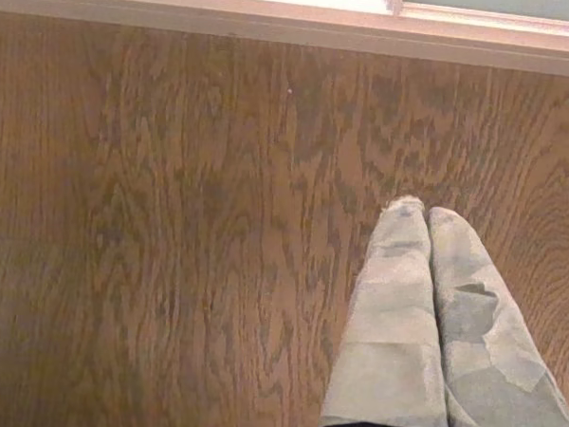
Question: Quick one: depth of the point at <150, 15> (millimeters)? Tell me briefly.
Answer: The distance from the camera to the point at <150, 15> is 630 mm.

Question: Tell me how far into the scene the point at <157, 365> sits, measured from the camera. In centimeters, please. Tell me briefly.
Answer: The estimated depth of the point at <157, 365> from the camera is 61 cm.

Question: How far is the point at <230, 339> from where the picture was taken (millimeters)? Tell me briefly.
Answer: Looking through the camera, the point at <230, 339> is about 603 mm away.

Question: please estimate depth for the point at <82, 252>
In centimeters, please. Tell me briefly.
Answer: Looking through the camera, the point at <82, 252> is about 63 cm away.

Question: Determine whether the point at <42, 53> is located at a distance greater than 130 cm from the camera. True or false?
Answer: false

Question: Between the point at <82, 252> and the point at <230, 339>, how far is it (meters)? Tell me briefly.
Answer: The estimated distance from the point at <82, 252> to the point at <230, 339> is 0.17 m.

